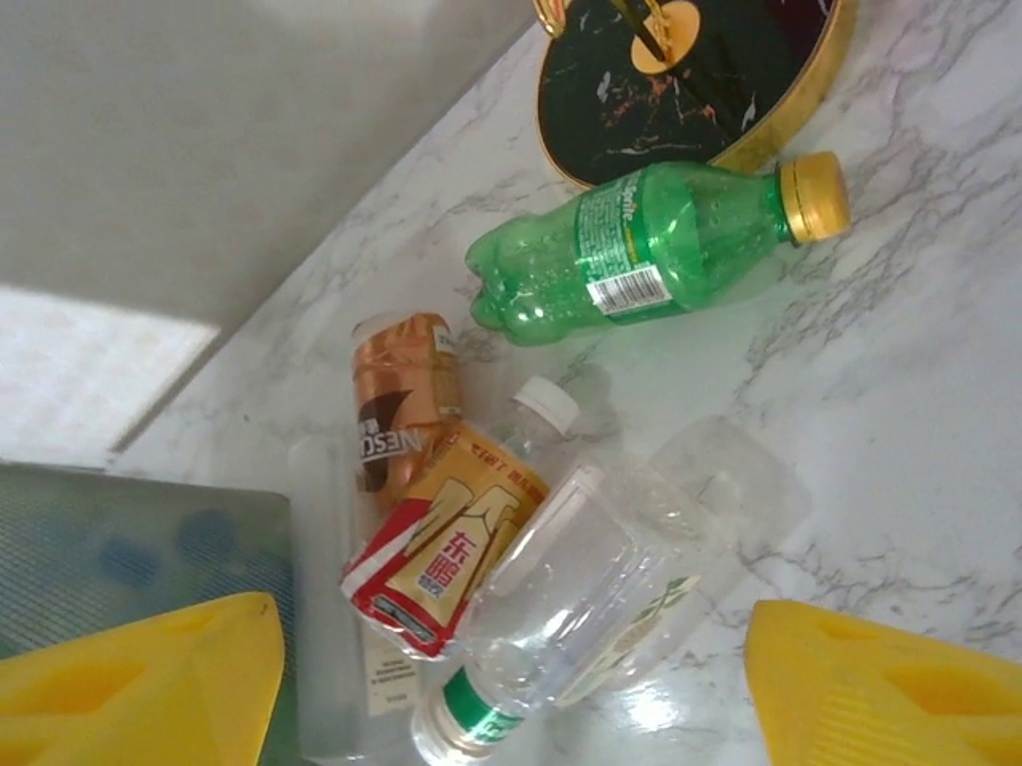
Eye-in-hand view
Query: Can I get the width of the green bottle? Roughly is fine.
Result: 6 cm
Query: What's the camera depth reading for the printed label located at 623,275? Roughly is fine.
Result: 25 cm
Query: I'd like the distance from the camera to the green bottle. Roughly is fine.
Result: 24 cm
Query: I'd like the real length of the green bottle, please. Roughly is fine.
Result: 15 cm
